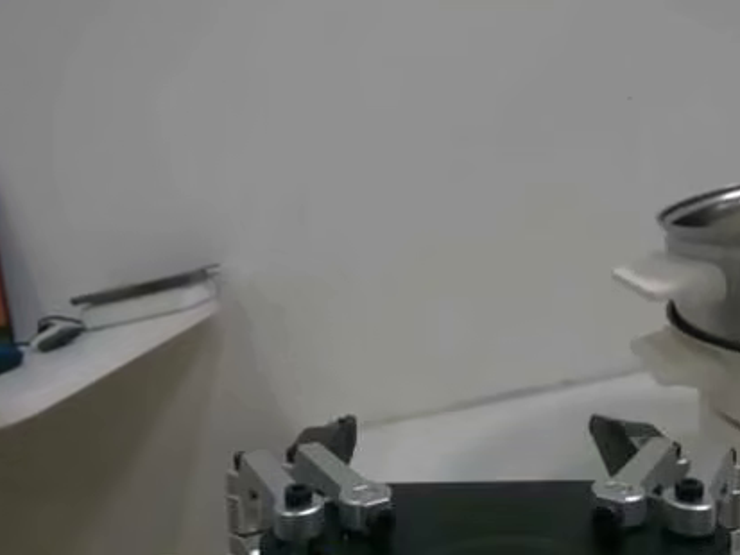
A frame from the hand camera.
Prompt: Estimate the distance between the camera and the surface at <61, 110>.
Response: It's about 75.6 centimetres away.

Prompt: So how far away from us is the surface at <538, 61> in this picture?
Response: I'd say 65.5 centimetres.

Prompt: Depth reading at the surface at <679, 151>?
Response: About 64.6 centimetres from the camera.

